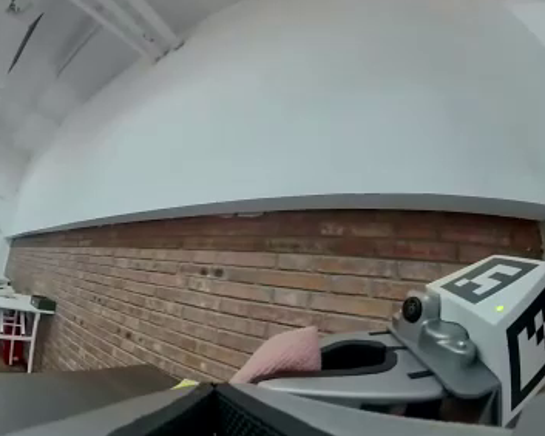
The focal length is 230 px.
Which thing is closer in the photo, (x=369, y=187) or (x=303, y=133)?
(x=369, y=187)

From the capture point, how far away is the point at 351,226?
755 mm

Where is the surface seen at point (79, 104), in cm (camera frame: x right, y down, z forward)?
(-243.7, -170.1, 241.2)

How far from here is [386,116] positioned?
699mm

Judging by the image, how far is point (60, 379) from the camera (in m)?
0.397

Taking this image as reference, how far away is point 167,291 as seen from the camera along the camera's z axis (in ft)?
2.944

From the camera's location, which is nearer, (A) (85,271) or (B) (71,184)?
(A) (85,271)

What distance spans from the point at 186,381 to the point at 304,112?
103.7cm

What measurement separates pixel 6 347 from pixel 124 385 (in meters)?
2.382

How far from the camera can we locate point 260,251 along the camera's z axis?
2.713ft

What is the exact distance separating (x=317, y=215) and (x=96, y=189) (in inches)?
52.81

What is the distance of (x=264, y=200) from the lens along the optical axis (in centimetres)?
75.0

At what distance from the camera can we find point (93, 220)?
3.751 ft

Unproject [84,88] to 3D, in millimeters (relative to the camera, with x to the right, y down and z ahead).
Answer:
(-2175, -1764, 2218)

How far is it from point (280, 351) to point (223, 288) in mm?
732

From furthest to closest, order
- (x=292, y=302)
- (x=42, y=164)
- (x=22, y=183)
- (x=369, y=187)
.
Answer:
(x=22, y=183) → (x=42, y=164) → (x=292, y=302) → (x=369, y=187)

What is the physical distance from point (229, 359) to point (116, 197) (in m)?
1.017

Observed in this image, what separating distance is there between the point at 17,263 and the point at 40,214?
1.467 metres

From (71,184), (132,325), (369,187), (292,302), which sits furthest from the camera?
(71,184)

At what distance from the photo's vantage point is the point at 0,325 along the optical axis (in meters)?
0.824

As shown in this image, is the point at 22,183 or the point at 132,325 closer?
the point at 132,325

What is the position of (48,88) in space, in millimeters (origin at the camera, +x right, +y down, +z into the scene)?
(-2688, -1893, 2061)

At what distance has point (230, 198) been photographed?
78.2cm
